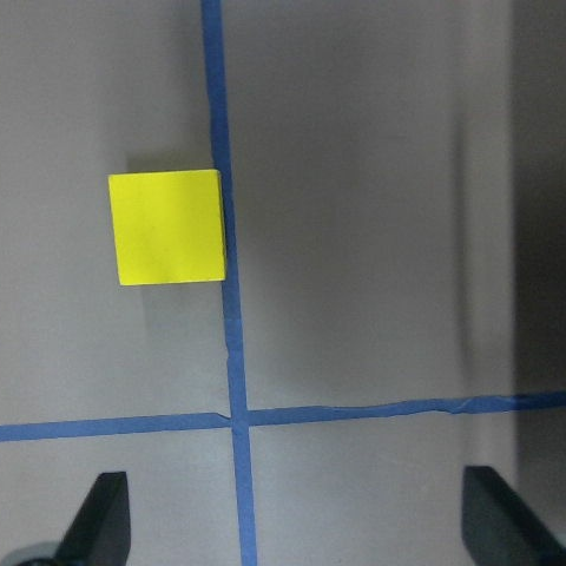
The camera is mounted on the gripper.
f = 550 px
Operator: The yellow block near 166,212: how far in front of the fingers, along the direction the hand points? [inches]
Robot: Something like 3.9 in.
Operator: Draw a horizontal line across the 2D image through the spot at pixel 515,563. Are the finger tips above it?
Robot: Yes.
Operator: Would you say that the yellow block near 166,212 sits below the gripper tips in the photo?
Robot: No.
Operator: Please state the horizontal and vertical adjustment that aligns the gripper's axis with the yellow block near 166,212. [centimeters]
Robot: Shift 5.1 cm left and 8.0 cm up.
